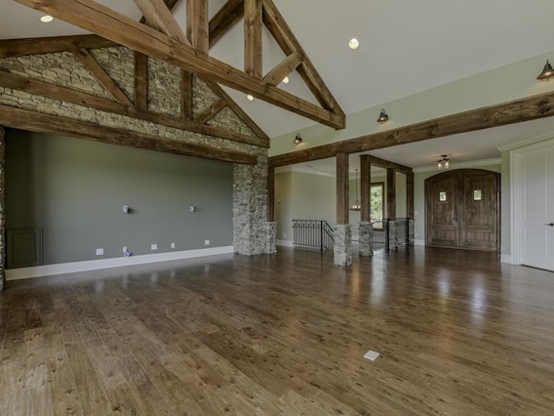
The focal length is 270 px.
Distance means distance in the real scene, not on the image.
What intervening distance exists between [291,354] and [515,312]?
309 centimetres

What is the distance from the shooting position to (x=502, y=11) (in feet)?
12.2

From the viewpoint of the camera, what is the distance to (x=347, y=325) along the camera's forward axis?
3.13 meters

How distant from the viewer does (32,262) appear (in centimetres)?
539

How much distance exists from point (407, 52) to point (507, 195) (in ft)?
15.3

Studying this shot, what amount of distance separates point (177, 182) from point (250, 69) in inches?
162

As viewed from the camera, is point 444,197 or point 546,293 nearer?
point 546,293

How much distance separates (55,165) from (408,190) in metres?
10.7

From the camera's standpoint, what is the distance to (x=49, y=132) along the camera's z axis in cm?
496

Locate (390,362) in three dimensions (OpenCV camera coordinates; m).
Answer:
(0.99, 1.35, 2.38)

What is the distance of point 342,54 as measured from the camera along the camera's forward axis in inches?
204

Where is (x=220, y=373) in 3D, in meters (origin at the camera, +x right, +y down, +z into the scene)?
(-0.46, 1.35, 2.23)

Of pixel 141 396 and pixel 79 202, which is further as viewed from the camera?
pixel 79 202

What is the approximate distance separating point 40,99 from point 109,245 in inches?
124

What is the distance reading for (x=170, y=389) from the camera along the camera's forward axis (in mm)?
2037

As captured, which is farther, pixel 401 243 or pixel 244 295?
pixel 401 243

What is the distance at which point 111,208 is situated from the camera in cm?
633

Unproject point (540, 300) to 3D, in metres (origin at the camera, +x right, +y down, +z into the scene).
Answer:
(3.81, 1.33, 3.92)

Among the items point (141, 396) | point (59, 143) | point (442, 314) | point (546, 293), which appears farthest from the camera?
point (59, 143)

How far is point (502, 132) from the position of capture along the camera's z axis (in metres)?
5.62

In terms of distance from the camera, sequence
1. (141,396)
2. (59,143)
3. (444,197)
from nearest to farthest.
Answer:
(141,396), (59,143), (444,197)

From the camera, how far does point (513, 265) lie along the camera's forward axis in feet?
21.1

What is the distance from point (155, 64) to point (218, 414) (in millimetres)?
7025
